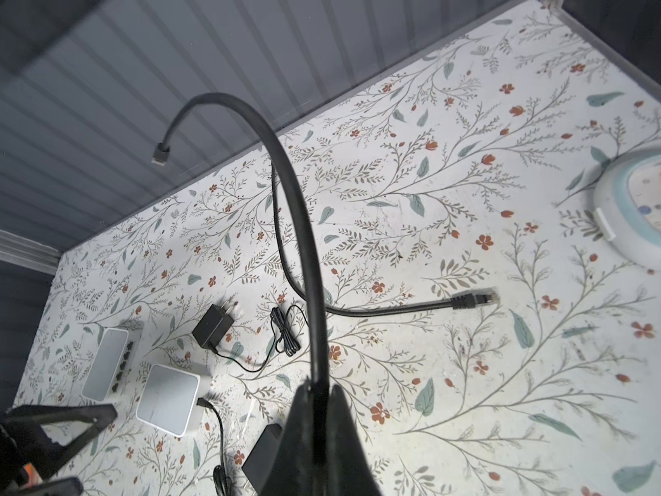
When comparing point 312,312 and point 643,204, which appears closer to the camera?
point 312,312

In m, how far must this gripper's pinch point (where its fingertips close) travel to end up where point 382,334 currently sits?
0.24

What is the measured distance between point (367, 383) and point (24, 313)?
86.6cm

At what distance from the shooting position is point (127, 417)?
421mm

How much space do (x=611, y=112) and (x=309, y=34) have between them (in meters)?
0.41

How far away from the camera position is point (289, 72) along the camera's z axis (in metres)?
0.48

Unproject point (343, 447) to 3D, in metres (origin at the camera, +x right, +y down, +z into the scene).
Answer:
(0.003, 0.046, 0.069)

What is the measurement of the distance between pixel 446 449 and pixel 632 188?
0.890 feet

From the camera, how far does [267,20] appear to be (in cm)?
40.9

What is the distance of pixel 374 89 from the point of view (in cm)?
47.6

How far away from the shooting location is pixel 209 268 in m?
0.47

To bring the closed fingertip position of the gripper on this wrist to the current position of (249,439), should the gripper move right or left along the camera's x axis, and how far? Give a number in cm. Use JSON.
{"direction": "left", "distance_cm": 9.4}

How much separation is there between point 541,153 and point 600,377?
0.22 metres

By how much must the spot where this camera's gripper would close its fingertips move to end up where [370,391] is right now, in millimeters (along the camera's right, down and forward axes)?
(47, 97, 211)

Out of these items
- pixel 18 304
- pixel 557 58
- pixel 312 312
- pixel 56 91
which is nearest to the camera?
pixel 312 312

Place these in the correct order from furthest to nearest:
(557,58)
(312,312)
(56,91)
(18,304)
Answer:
(18,304), (56,91), (557,58), (312,312)

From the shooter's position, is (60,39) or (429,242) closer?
(429,242)

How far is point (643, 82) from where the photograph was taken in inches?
12.52

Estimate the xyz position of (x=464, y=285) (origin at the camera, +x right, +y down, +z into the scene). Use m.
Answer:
(0.145, 0.038, 0.309)

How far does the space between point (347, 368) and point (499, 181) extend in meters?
0.27

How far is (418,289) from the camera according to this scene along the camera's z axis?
32.6 centimetres

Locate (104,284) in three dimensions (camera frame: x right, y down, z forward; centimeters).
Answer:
(-48.0, 7.2, 57.4)

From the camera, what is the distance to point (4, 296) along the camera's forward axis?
2.083 feet

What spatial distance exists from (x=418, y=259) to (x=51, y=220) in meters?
0.84

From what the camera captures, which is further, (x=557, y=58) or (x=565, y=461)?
(x=557, y=58)

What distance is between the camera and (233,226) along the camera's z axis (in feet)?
1.60

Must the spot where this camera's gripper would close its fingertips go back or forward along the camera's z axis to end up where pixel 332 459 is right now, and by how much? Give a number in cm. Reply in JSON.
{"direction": "back", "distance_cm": 2.9}
